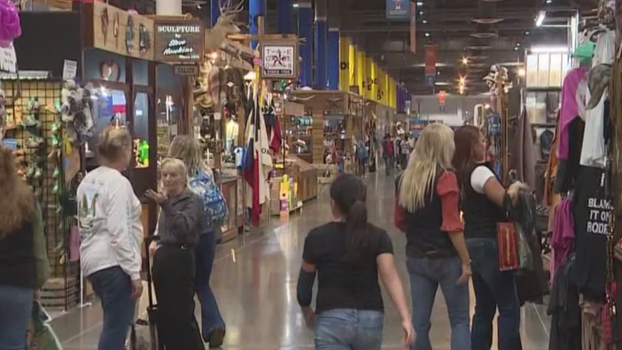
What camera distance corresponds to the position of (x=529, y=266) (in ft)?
16.8

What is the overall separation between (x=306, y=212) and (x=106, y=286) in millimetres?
13296

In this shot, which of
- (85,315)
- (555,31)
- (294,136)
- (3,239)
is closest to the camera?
(3,239)

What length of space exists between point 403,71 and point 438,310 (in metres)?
50.2

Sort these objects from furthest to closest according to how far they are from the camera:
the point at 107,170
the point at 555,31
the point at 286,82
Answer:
1. the point at 555,31
2. the point at 286,82
3. the point at 107,170

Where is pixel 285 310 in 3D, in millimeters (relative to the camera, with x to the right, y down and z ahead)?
(-216, 1159, 8002)

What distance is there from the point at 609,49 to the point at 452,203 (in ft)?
3.59

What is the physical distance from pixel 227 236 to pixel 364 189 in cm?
943

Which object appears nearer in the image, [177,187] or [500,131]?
[177,187]

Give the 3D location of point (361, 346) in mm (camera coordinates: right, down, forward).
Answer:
(198, 679, 3719)

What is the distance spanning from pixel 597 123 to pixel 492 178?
0.86 metres

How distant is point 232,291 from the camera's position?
894cm

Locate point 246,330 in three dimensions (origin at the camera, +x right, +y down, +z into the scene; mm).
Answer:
(-499, 1204, 7247)

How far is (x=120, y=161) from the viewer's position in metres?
5.01

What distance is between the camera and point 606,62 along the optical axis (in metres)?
4.50

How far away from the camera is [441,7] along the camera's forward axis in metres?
33.3

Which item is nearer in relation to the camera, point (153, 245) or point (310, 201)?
point (153, 245)

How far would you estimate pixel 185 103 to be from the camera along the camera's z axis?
11.7 meters

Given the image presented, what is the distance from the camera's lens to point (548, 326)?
727 cm

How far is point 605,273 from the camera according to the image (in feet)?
15.5

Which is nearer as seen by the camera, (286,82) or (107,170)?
(107,170)

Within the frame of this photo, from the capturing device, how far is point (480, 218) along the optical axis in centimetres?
523

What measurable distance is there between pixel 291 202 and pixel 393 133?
1137 inches
